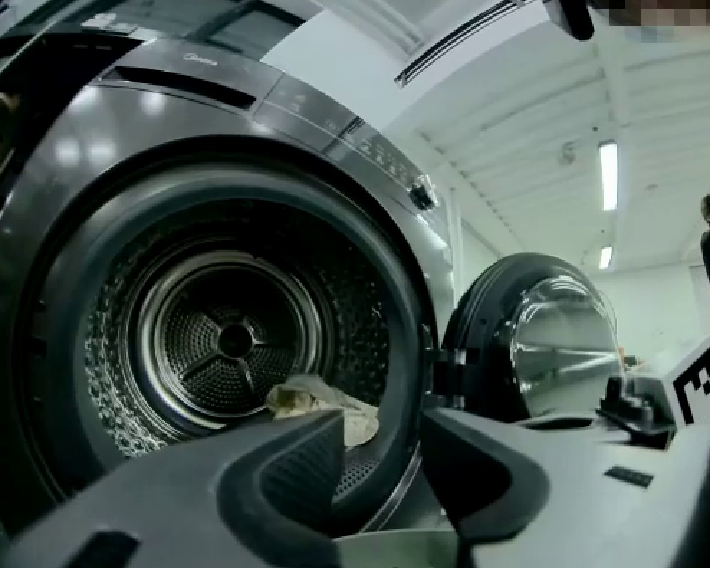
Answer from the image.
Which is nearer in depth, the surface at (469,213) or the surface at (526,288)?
the surface at (526,288)
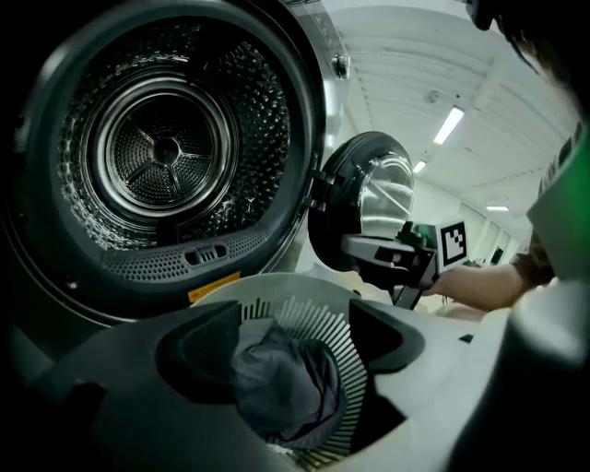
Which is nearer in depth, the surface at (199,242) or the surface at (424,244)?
the surface at (424,244)
